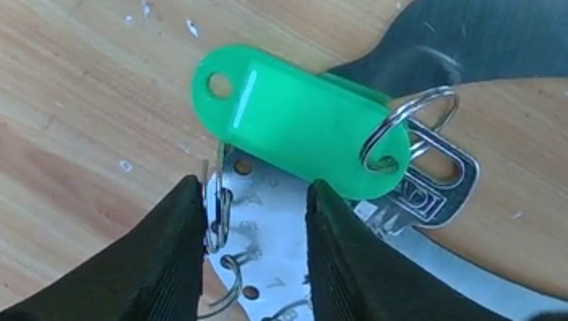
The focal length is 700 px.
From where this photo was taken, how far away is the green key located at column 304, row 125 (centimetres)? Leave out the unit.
14.5
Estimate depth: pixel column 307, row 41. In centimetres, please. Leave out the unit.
14.3
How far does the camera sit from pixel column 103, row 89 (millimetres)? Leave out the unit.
159
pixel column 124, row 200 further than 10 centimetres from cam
Yes.
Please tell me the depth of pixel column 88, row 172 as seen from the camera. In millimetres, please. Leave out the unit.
171
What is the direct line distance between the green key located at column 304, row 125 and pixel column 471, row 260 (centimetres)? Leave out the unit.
4.9
